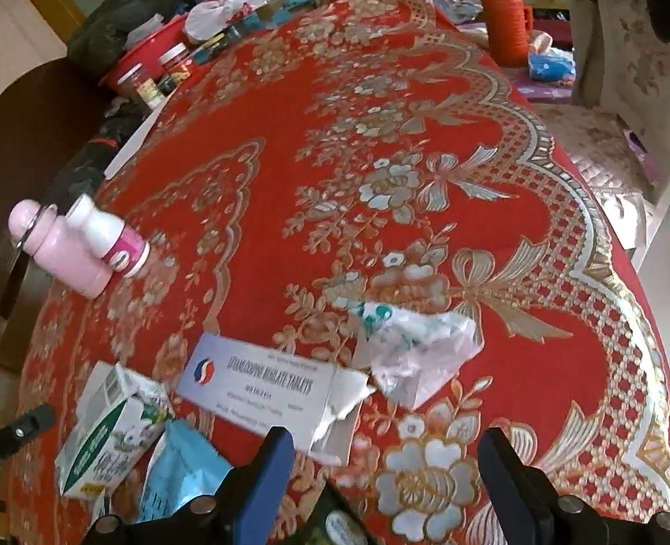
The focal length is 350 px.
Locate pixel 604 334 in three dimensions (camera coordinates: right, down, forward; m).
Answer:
(0.136, 0.025, 0.140)

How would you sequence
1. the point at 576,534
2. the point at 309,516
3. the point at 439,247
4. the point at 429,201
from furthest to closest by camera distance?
the point at 429,201
the point at 439,247
the point at 309,516
the point at 576,534

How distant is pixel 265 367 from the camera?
0.612 ft

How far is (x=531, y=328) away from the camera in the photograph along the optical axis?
159mm

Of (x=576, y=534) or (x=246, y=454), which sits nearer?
(x=576, y=534)

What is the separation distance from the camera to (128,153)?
729mm

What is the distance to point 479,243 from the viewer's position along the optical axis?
20.1 cm

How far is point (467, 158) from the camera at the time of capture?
24.8 cm

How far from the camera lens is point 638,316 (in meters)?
0.138

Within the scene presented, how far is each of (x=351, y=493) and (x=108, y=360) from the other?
0.285m

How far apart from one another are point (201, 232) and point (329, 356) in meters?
0.210

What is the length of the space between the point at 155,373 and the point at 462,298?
0.782ft

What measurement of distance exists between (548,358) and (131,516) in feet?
1.001

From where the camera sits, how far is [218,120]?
0.531 m

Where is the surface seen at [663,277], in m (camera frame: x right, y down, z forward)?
(1.001, -0.050, 0.743)

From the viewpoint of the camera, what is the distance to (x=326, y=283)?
22.9cm

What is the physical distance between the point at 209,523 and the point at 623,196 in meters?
0.733

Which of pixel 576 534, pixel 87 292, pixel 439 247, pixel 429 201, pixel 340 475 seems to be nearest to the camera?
pixel 576 534

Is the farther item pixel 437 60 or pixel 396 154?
pixel 437 60

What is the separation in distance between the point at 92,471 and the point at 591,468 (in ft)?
1.021

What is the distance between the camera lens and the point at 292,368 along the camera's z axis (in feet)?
0.587

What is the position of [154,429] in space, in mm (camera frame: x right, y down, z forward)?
(-130, 101, 207)

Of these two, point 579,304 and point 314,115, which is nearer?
point 579,304
